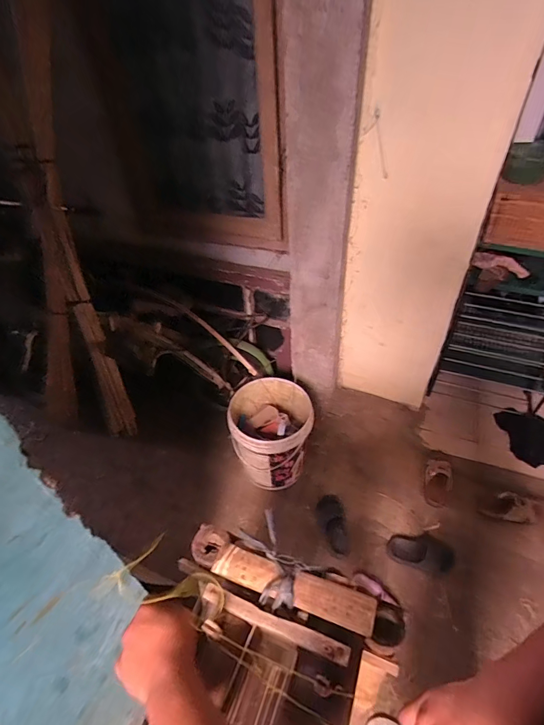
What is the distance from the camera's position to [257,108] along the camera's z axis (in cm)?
122.5

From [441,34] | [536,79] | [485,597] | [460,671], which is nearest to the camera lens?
[441,34]

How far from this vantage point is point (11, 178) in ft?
4.334

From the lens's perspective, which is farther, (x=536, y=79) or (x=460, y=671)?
(x=536, y=79)

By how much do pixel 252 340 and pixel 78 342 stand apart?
756 millimetres

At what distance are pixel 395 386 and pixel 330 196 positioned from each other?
956mm

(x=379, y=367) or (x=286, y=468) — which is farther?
(x=379, y=367)

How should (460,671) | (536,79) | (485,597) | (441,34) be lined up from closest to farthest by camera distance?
(441,34) → (460,671) → (485,597) → (536,79)

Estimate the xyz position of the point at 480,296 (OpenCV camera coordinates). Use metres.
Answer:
(0.877, -0.276, 1.628)

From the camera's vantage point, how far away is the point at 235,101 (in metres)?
1.256

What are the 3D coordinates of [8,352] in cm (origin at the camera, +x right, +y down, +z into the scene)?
(-122.2, -4.9, 180.0)

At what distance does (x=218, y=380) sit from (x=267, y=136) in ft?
3.107

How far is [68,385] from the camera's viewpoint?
5.902 ft

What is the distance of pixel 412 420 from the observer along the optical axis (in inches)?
69.73

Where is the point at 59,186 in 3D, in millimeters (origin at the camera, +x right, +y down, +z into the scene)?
(-778, -645, 1417)

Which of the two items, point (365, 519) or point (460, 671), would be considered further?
point (365, 519)

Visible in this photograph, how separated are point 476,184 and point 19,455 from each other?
1.353 m

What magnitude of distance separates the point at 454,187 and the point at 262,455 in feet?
3.571

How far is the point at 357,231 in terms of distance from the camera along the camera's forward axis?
4.368 ft

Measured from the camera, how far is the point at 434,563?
1380 mm

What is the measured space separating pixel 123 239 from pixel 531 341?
1.792 meters

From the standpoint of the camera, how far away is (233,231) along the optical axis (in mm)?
1490

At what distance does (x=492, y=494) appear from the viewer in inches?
59.55
